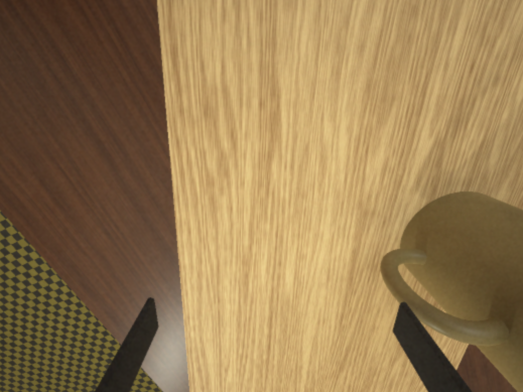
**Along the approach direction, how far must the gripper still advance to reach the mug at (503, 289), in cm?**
Around 0.5 centimeters forward.

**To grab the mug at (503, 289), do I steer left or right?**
Hmm, right.

